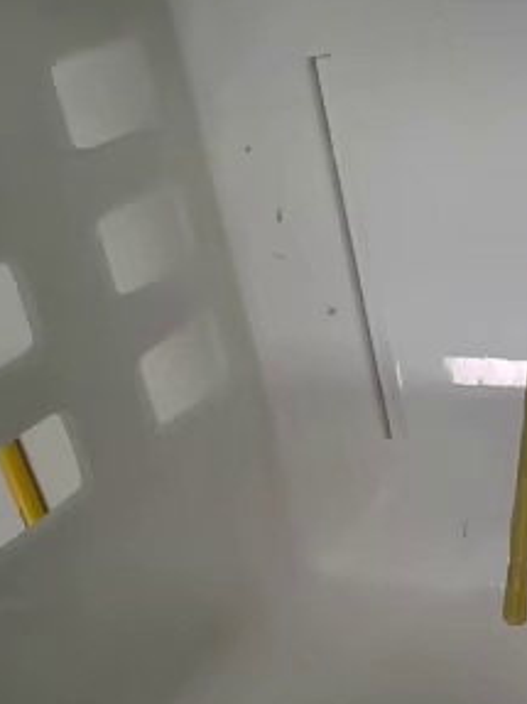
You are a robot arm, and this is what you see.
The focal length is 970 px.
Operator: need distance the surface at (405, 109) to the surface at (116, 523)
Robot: 0.086 metres
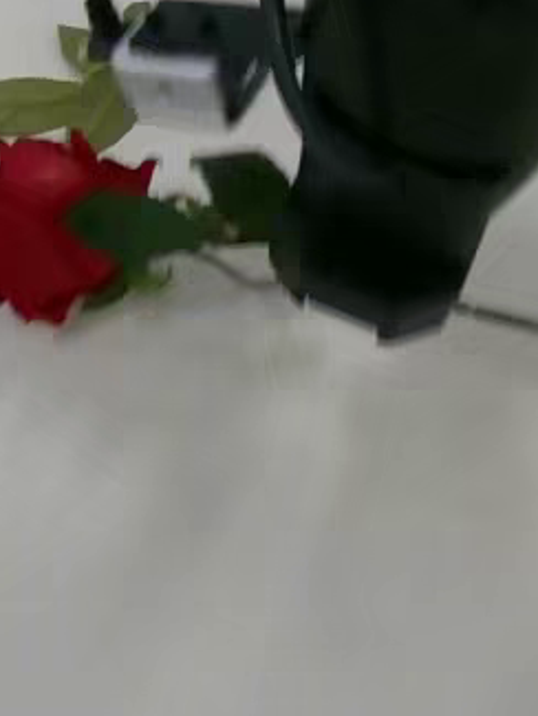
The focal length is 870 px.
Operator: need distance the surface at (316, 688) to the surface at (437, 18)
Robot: 0.229 metres
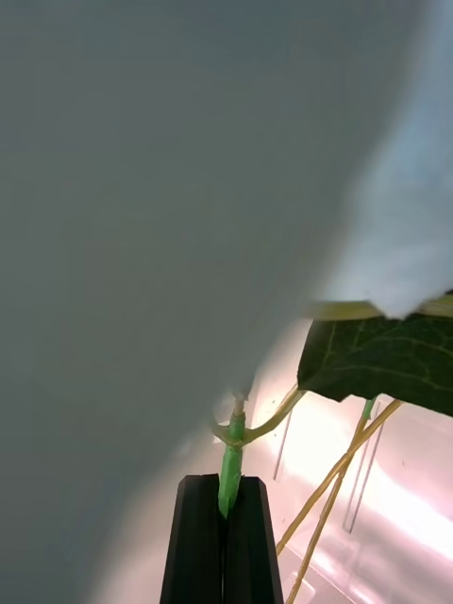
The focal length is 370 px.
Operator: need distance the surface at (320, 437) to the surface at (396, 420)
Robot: 0.045 metres
